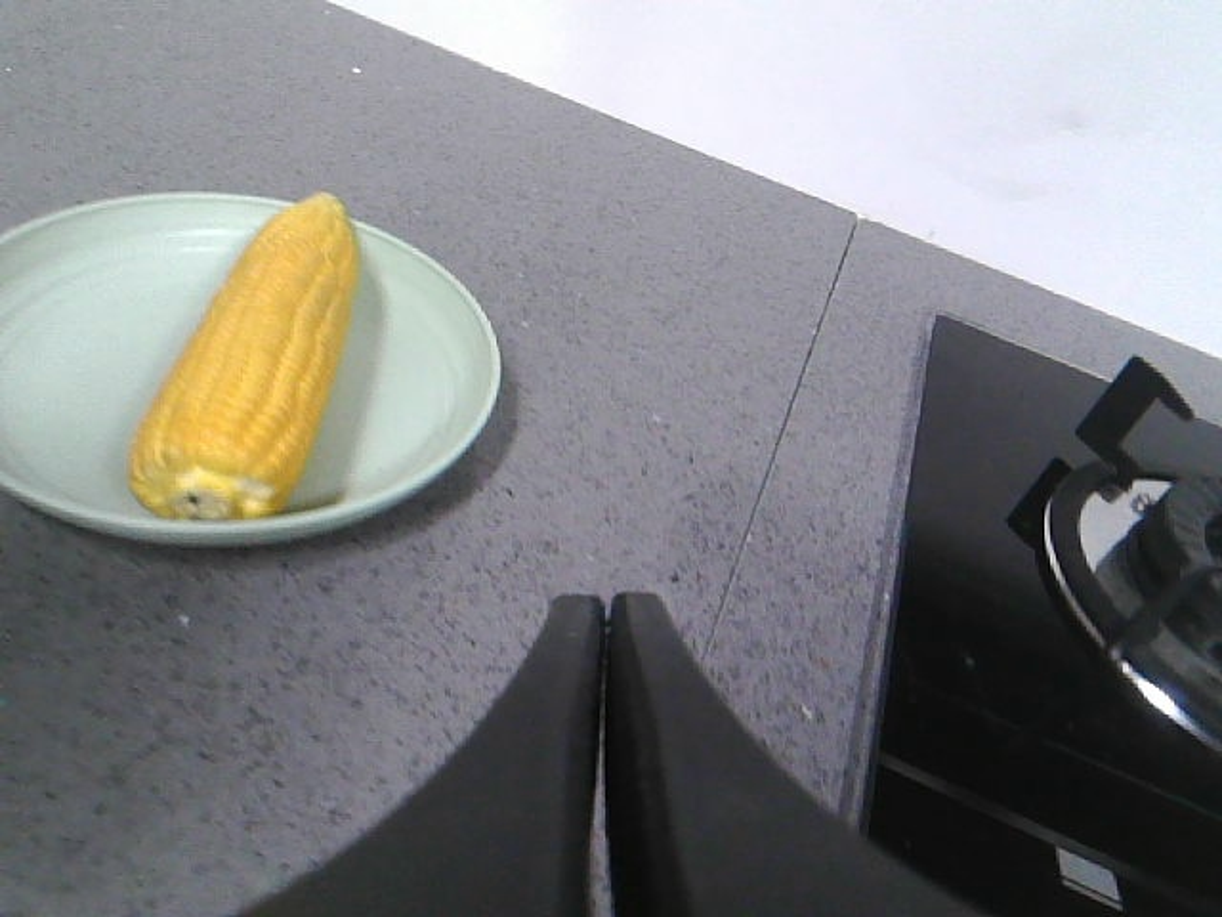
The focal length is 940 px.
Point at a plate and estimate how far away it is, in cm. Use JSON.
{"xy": [107, 281], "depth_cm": 37.7}
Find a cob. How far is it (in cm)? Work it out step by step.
Pixel: (222, 444)
Edges: (197, 331), (327, 396)
Size in pixels = sqrt((327 - 197)**2 + (396 - 331)**2) = 145 px
Real size ~ 4.6 cm
Depth = focal length * real size / size in pixels = 940 * 4.6 / 145 = 29.8 cm
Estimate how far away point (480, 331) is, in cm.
39.1
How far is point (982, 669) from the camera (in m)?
0.350
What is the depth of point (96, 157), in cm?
46.0
